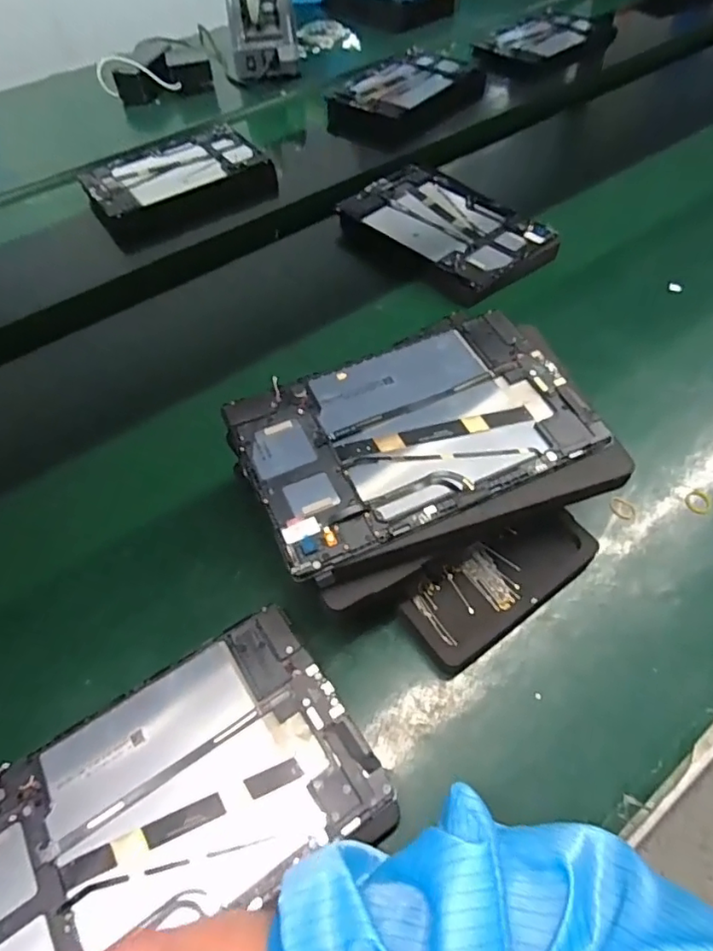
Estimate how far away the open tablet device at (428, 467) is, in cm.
39.5
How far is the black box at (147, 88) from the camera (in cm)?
91.9
